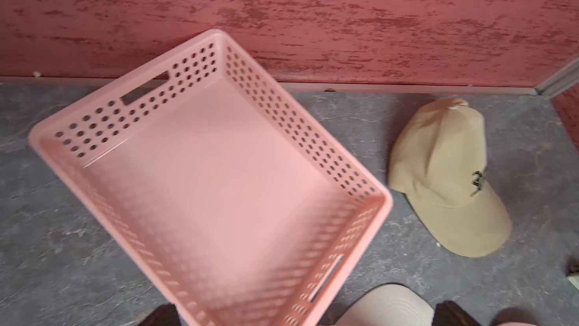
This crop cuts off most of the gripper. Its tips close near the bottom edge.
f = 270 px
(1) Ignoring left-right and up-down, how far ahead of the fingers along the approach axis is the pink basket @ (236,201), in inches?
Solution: 9.8 inches
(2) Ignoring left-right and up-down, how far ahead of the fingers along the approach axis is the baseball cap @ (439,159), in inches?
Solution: 11.7 inches
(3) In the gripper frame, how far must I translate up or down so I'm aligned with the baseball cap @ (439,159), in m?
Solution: down 0.084 metres
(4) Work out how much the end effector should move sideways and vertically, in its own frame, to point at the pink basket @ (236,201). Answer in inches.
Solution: left 3.8 inches and down 4.9 inches
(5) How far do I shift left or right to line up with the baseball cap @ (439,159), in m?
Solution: right 0.200 metres
